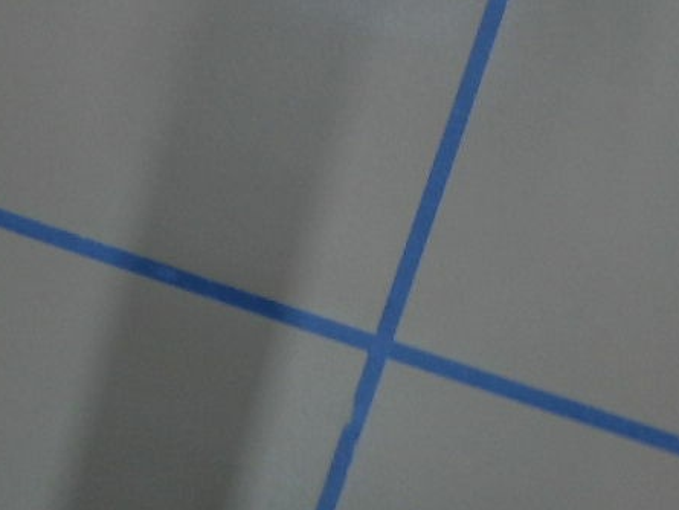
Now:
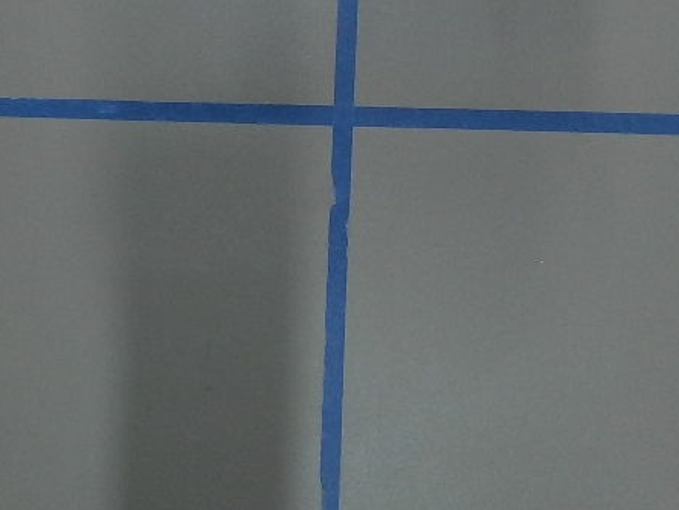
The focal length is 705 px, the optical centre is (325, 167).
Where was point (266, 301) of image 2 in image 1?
[261, 491]
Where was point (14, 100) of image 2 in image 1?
[82, 237]
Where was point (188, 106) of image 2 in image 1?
[242, 293]
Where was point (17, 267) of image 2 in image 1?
[41, 392]
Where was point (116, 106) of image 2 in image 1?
[176, 272]
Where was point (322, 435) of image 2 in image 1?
out of view
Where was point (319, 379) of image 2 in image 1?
out of view
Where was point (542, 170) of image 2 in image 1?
[546, 448]
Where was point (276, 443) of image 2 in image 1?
out of view
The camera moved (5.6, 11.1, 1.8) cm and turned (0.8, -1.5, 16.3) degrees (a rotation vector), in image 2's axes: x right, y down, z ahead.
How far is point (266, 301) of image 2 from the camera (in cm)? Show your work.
Match in image 1: (261, 491)
Lens distortion: small
Without the rotation = (261, 491) rotated by (-0.8, 1.5, -16.3) degrees = (374, 505)
Disparity in y = 505 - 301 = 204 px
Pixels from centre = 505 - 167 = 338 px
Depth = (focal length * move down - pixels from centre * move ahead) / disparity = (705 * 11.1 - 338 * 1.8) / 204 = (7825.5 - 608.4) / 204 = 7217.1 / 204 = 35.4 cm
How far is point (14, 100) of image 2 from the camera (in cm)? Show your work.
Match in image 1: (82, 237)
Lens distortion: small
Without the rotation = (82, 237) rotated by (-0.8, 1.5, -16.3) degrees = (132, 309)
Disparity in y = 309 - 100 = 209 px
Pixels from centre = 309 - 167 = 142 px
Depth = (focal length * move down - pixels from centre * move ahead) / disparity = (705 * 11.1 - 142 * 1.8) / 209 = (7825.5 - 255.6) / 209 = 7569.9 / 209 = 36.2 cm
